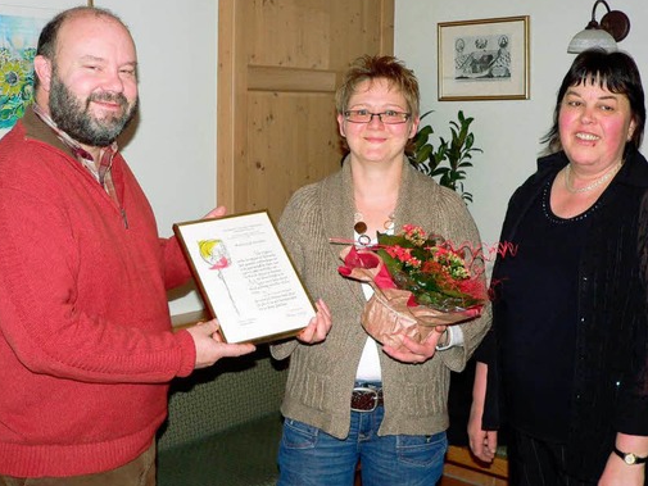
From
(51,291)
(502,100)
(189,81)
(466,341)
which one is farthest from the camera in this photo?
(502,100)

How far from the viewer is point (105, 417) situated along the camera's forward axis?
190cm

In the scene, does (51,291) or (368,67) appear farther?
(368,67)

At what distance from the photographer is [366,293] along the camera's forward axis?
6.98ft

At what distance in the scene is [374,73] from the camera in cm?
219

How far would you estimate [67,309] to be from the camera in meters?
1.73

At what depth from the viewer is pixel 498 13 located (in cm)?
438

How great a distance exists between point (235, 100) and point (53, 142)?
6.45 ft

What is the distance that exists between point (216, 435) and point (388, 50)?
2620 mm

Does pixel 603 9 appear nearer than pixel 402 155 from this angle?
No

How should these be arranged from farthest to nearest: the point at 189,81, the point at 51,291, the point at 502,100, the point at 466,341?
the point at 502,100 > the point at 189,81 > the point at 466,341 > the point at 51,291

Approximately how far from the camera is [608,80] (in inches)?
80.1

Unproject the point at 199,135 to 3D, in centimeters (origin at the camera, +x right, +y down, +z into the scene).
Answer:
(-60, -52, 372)

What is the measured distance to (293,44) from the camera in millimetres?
4086

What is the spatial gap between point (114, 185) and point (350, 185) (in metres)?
0.66

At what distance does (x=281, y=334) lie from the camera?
2.03m

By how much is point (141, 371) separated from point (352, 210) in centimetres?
74

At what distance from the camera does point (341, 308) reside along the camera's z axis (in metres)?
2.12

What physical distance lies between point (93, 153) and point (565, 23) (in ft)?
9.90

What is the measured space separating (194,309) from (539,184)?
2.05 meters

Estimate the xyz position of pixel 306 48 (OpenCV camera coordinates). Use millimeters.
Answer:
(-98, -1058, 4171)

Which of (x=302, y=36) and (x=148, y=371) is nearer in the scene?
(x=148, y=371)

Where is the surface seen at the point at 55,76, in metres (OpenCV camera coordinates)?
(-0.67, -0.42, 1.94)
